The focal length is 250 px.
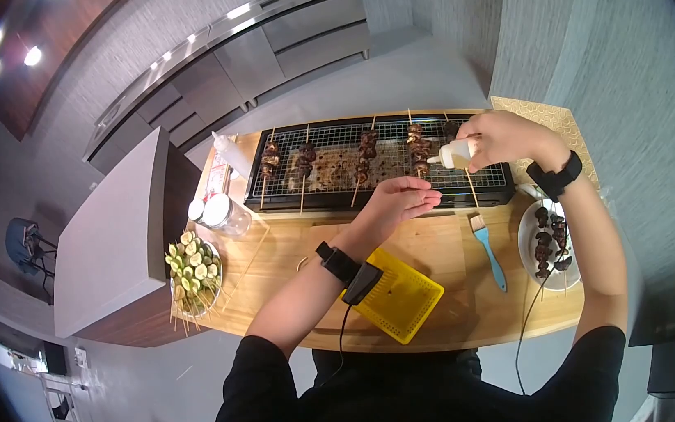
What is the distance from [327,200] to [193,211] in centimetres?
39.2

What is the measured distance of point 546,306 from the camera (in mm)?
338

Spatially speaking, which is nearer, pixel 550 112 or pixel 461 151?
pixel 461 151

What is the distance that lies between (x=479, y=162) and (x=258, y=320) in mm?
425

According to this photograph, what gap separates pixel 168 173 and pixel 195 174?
18.6 cm

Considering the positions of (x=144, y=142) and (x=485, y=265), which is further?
(x=144, y=142)

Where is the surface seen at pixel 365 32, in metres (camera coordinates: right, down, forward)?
(0.224, -1.524, 1.753)

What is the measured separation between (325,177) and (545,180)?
47.8cm

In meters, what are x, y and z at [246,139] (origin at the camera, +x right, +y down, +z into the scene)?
(-0.304, -0.236, 0.774)

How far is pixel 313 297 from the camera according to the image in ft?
1.160

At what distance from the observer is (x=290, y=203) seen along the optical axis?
0.560 metres

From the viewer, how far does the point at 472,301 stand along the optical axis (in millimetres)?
416

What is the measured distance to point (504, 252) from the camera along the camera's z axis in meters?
0.441

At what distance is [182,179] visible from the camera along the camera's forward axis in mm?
873

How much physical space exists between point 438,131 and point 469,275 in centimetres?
32.3

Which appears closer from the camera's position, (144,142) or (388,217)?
(388,217)

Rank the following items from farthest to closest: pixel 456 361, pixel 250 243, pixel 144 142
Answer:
pixel 144 142
pixel 250 243
pixel 456 361

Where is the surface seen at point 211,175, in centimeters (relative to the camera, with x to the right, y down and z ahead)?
(-40.6, -11.1, 73.3)

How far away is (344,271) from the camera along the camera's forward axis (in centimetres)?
37.4

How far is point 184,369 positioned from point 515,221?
76.16 inches

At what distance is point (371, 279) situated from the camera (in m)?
0.370

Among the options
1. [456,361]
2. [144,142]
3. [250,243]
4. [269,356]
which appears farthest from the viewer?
[144,142]

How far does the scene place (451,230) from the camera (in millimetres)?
476
